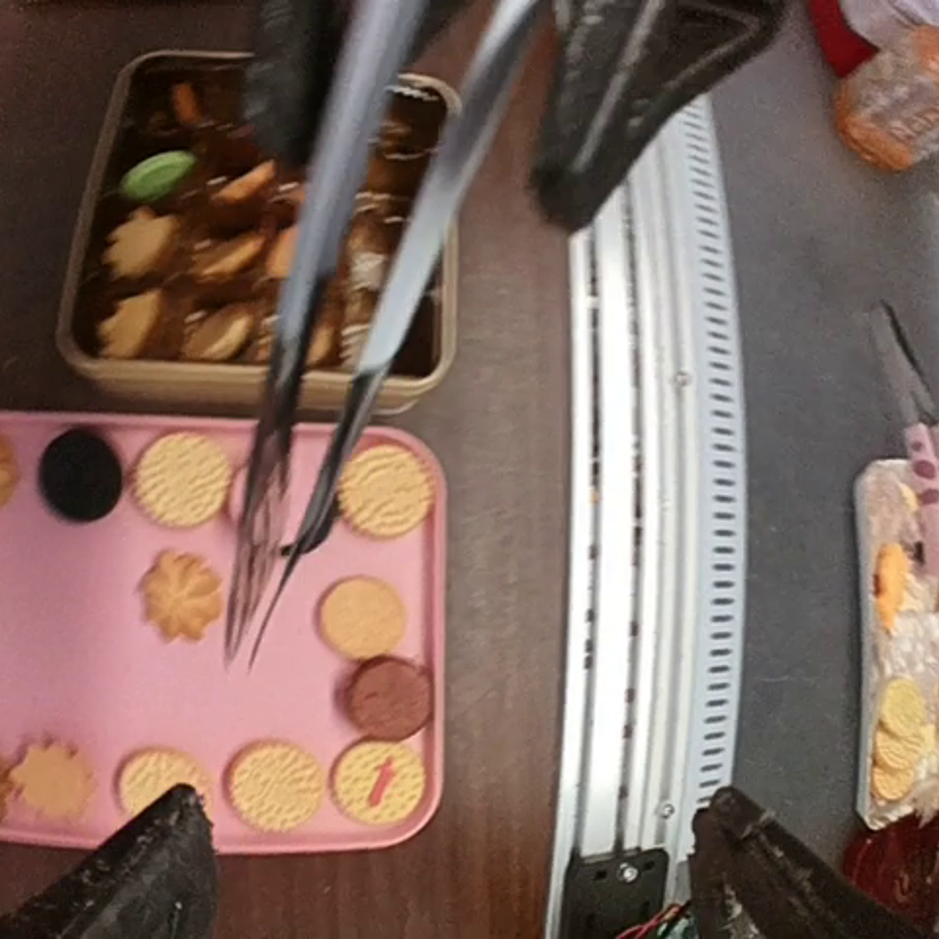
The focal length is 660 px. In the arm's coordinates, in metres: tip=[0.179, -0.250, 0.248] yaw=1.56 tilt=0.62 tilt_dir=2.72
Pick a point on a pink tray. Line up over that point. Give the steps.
Pink tray: pixel (45, 650)
Where the gripper would land: (325, 656)
Error right in the picture ~ -0.146 m
Error up in the picture ~ -0.003 m
Picture right, in the arm's axes = (cos(yaw), sin(yaw)) = (cos(1.56), sin(1.56)) = (0.011, 1.000)
Picture up, in the arm's axes = (-sin(yaw), cos(yaw)) = (-1.000, 0.011)
Move = error right * picture right + error up * picture up = -0.146 * (0.011, 1.000) + (-0.003) * (-1.000, 0.011) = (0.001, -0.146) m
Target = tip + move = (0.179, -0.250) + (0.001, -0.146) = (0.180, -0.396) m
Distance to move = sqrt(0.001**2 + (-0.146)**2) = 0.146 m
Lined up to begin with (within 0.02 m)? 0.146 >= 0.02, so no
